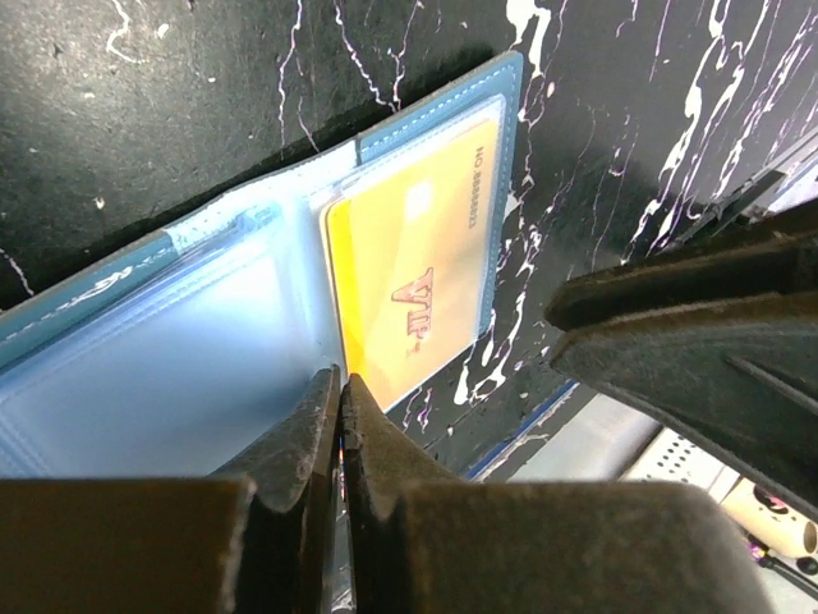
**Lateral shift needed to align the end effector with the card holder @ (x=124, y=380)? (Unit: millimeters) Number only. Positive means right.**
-42

